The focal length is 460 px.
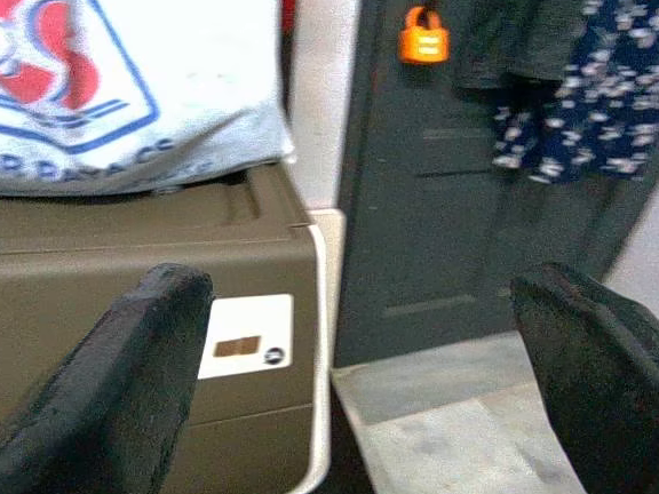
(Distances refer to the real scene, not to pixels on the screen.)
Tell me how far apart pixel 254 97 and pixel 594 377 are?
0.294 m

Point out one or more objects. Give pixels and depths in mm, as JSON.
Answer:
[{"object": "orange padlock", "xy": [422, 37], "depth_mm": 678}]

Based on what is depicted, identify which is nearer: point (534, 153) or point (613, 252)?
point (534, 153)

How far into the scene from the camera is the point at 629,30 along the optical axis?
2.494 ft

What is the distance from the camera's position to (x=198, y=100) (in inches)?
11.69

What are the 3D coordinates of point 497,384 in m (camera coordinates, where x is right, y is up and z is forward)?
(0.397, -0.327, 1.092)

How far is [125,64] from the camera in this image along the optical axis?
0.270 metres

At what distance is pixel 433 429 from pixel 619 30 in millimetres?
806

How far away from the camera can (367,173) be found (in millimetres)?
823

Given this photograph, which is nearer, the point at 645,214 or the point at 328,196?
the point at 328,196

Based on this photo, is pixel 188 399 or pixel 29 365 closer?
pixel 188 399

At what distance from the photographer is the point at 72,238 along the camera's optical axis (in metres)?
0.247

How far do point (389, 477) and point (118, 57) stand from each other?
87.1 centimetres

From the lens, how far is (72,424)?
5.5 cm

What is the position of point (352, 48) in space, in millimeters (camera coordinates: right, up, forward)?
(35, 296, 692)

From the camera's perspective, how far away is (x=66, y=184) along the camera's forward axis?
27.6 cm

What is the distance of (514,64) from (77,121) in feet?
2.156

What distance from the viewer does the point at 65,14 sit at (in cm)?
25.0
